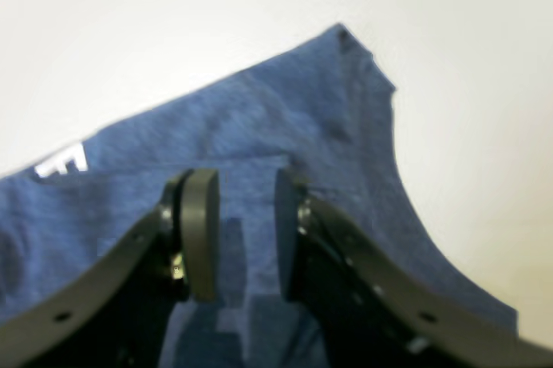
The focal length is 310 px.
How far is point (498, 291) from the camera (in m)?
0.16
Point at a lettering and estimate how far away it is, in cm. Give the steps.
Position in the image: (62, 161)
Edge pixels: (34, 167), (85, 156)
Span in the image = sqrt((85 - 34)^2 + (167 - 156)^2) = 52 px
Actual span ≈ 2.9 cm
Depth = focal length * actual span / span in the image = 310 * 2.9 / 52 = 17.3 cm
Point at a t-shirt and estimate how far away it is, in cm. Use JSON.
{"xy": [297, 115], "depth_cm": 16.7}
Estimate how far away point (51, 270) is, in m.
0.17
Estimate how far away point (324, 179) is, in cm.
16.1
